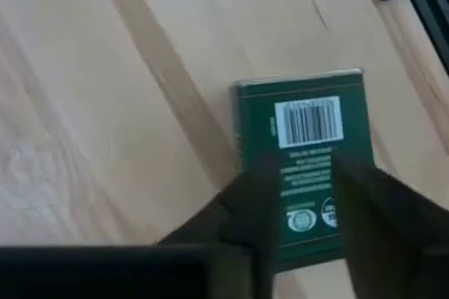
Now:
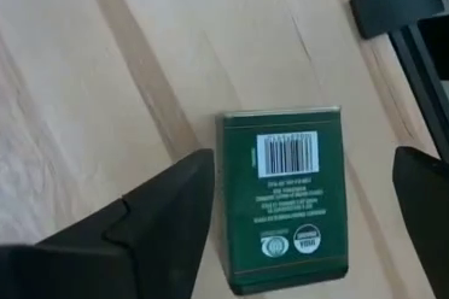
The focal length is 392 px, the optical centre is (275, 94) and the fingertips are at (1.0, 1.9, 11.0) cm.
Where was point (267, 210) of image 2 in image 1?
[291, 182]
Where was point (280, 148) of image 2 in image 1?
[301, 116]
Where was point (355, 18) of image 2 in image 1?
out of view
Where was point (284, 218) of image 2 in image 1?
[309, 190]
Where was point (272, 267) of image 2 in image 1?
[300, 242]
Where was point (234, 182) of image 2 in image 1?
[255, 154]
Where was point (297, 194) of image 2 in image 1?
[321, 164]
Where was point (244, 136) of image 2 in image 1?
[261, 105]
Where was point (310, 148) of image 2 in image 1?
[333, 115]
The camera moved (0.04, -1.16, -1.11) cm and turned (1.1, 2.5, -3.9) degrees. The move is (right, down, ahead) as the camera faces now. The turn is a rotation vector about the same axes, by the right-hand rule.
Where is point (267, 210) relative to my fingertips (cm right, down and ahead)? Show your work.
In image 1: (291, 182)
Lens distortion: small
Without the rotation = (291, 182) rotated by (-1.1, -2.5, 3.9) degrees = (268, 190)
Disparity in y = 190 − 210 = -20 px
Pixels from centre = 190 − 94 = 96 px
Depth = (focal length × move down − pixels from centre × move ahead) / disparity = (392 × (-1.16) − 96 × (-1.11)) / (-20) = (-454.72 − (-106.56)) / (-20) = -348.16 / (-20) = 17.4 cm
Right of the camera = (x − centre x) × depth / focal length = (267 − 275) × 17.4 / 392 = -0.4 cm
Down from the camera = (y − centre y) × depth / focal length = (210 − 94) × 17.4 / 392 = 5.1 cm
From the fingertips = (right, down, depth) − fingertips = (-0.4, 5.1, 17.4) − (1.0, 1.9, 11.0) = (-1.4, 3.2, 6.4) cm
Would closing now pinch that exact spot? no
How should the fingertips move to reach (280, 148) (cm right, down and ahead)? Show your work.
In image 1: (301, 116)
Lens distortion: small
Without the rotation = (301, 116) rotated by (-1.1, -2.5, 3.9) degrees = (282, 125)
Disparity in y = 125 − 148 = -23 px
Pixels from centre = 125 − 94 = 31 px
Depth = (focal length × move down − pixels from centre × move ahead) / disparity = (392 × (-1.16) − 31 × (-1.11)) / (-23) = (-454.72 − (-34.41)) / (-23) = -420.31 / (-23) = 18.3 cm
Right of the camera = (x − centre x) × depth / focal length = (280 − 275) × 18.3 / 392 = 0.2 cm
Down from the camera = (y − centre y) × depth / focal length = (148 − 94) × 18.3 / 392 = 2.5 cm
From the fingertips = (right, down, depth) − fingertips = (0.2, 2.5, 18.3) − (1.0, 1.9, 11.0) = (-0.8, 0.6, 7.3) cm
Would closing now pinch that exact spot? no
